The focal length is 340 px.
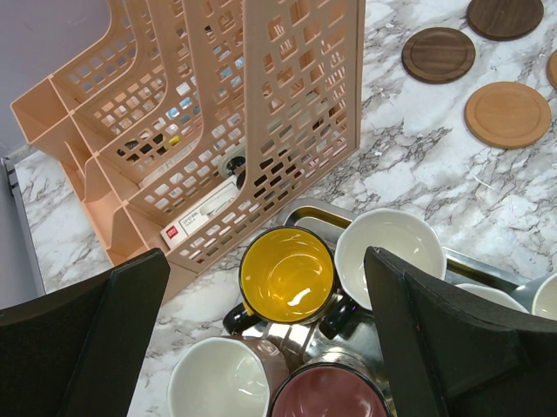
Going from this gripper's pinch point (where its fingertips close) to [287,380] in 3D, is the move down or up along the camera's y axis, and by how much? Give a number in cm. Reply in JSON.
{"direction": "down", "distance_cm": 10.1}

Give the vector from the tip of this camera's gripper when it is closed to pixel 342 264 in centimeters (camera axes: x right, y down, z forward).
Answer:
(5.6, 2.3, 12.6)

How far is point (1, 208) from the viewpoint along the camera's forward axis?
499mm

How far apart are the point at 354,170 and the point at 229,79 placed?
0.18 m

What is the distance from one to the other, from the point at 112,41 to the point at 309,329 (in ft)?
1.49

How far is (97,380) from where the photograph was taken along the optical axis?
9.2 centimetres

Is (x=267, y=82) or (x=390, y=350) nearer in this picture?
(x=390, y=350)

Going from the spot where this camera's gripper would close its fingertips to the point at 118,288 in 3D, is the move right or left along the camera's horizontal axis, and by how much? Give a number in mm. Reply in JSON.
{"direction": "left", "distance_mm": 43}

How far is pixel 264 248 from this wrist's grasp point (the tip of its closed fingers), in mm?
184

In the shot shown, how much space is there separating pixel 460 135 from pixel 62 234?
537 mm

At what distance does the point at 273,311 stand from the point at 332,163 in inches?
7.44

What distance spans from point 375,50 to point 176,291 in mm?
412

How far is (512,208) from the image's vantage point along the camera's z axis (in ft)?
1.20

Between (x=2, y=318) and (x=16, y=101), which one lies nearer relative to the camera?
(x=2, y=318)

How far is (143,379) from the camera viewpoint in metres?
0.38

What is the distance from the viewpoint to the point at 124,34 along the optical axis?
0.46 meters

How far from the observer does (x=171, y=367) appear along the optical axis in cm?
38.1

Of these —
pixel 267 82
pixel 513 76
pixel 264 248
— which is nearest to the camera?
pixel 267 82

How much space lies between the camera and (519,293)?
0.923 ft

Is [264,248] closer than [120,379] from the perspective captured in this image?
No

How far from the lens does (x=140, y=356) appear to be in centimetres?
12.1

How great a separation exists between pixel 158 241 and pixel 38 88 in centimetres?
27.6

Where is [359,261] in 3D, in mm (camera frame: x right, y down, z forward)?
(64, 40, 282)

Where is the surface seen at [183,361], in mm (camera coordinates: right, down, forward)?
(-78, 118, 268)

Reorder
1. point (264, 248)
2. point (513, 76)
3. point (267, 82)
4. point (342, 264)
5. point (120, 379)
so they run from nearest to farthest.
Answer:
point (120, 379) < point (267, 82) < point (342, 264) < point (264, 248) < point (513, 76)

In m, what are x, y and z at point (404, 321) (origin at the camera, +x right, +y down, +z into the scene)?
(0.038, 0.033, 0.104)

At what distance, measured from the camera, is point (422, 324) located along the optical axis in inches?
3.58
